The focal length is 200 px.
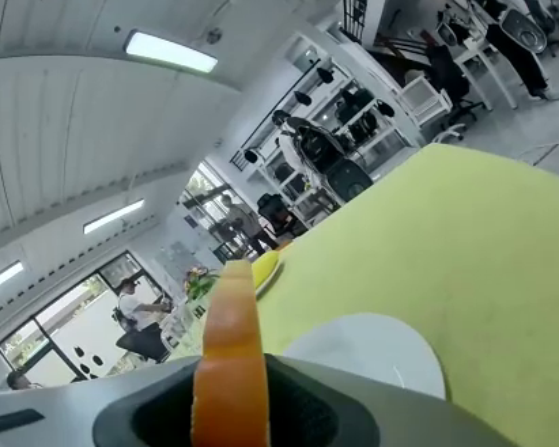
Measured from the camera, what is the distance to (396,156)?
10.260 feet

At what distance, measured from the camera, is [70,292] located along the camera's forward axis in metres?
2.729

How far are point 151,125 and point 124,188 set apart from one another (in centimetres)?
113.4

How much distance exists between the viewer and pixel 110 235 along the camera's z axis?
3.655 metres

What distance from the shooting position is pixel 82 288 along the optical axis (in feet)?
9.763

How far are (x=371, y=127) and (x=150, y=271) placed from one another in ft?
16.796

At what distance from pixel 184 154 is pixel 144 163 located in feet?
3.309

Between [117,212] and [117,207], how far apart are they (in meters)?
0.667

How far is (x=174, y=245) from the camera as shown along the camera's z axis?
182.06 inches

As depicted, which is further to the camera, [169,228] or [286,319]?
[169,228]

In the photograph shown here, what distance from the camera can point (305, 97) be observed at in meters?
2.683

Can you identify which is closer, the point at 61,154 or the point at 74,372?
the point at 61,154

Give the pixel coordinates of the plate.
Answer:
[386, 349]

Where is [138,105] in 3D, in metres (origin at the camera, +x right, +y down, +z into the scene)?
(-1.607, -1.502, 1.982)

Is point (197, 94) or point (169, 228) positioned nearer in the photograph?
point (197, 94)

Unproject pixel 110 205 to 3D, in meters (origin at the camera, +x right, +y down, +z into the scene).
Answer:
(-2.933, -0.414, 2.904)

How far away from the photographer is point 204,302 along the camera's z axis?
0.489 metres

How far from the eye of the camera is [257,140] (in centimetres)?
340.4
